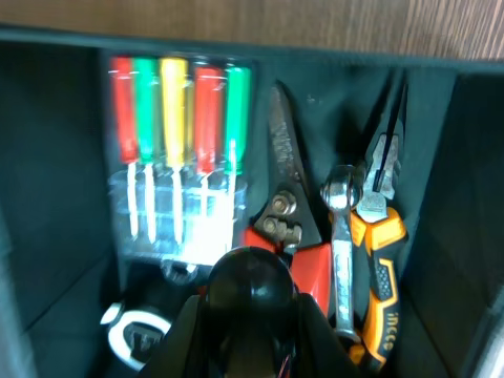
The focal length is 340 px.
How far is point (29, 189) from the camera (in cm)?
13.6
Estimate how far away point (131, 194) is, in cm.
19.5
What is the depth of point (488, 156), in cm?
12.5
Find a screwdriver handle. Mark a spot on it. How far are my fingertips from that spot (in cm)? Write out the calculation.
Where the fingertips would meet: at (248, 310), depth ~ 9.5 cm
Screwdriver handle: at (208, 75), depth ~ 15.9 cm
Forward = object depth - fingertip depth = 15.9 - 9.5 = 6.4 cm
Right of the fingertips ~ -1.9 cm
Down from the fingertips ~ -8.7 cm
Total distance = sqrt(forward**2 + right**2 + down**2) = sqrt(6.4**2 + (-1.9)**2 + (-8.7)**2) = 11.0 cm
